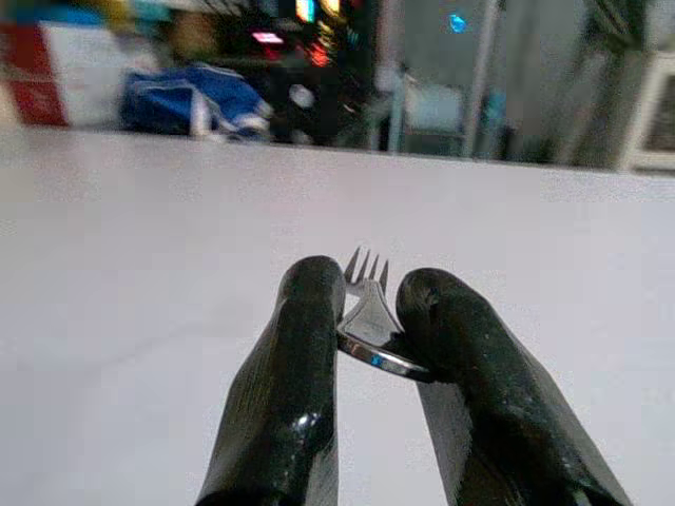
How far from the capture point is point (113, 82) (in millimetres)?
1029

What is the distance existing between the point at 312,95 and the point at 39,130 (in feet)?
1.973

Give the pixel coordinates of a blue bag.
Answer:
[191, 100]

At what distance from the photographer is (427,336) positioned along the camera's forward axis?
0.265ft

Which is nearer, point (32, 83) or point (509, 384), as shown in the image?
point (509, 384)

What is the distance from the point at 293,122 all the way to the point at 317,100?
82 mm

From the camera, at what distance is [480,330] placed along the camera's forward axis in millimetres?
70

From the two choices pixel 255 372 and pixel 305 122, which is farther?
pixel 305 122

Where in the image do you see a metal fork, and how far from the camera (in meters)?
(366, 300), 0.107 meters

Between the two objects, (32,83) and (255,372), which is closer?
(255,372)

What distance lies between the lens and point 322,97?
1065 mm

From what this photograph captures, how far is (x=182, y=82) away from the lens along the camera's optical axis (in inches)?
34.53

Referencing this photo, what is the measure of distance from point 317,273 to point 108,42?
1.168 meters

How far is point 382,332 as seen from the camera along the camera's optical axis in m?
0.090

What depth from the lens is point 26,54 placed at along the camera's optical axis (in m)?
0.902

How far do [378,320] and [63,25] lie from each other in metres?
1.115

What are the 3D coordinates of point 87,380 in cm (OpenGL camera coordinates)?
(-14.1, -7.4, -23.7)

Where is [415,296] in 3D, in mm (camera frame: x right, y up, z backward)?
(16, -10, -91)

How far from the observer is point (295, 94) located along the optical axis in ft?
3.426
